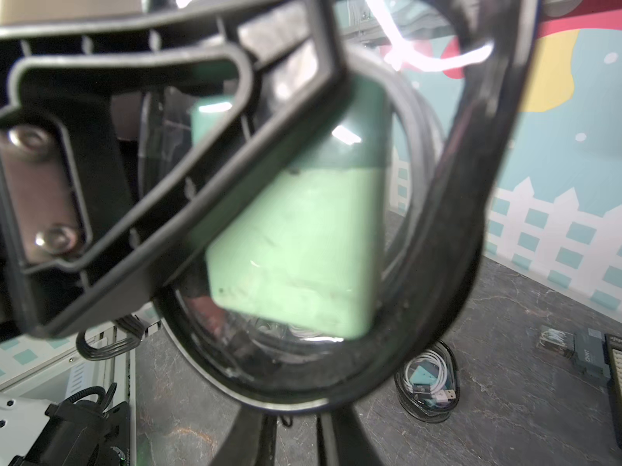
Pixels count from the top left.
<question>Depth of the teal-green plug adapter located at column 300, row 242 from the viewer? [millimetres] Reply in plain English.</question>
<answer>The teal-green plug adapter located at column 300, row 242 sits about 51 mm away.</answer>
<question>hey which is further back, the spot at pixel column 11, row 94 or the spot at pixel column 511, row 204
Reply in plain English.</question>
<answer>My answer is the spot at pixel column 511, row 204.</answer>
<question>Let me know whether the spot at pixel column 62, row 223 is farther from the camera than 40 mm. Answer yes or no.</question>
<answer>Yes.</answer>
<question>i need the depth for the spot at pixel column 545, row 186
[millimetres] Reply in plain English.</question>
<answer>479 mm, roughly.</answer>
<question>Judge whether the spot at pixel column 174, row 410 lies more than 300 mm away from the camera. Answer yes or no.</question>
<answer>Yes.</answer>
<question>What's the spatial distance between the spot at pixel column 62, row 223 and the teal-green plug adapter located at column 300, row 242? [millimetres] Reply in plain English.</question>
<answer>Just about 56 mm.</answer>
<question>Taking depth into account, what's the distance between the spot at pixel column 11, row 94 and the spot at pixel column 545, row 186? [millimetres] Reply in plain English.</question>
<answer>My estimate is 635 mm.</answer>
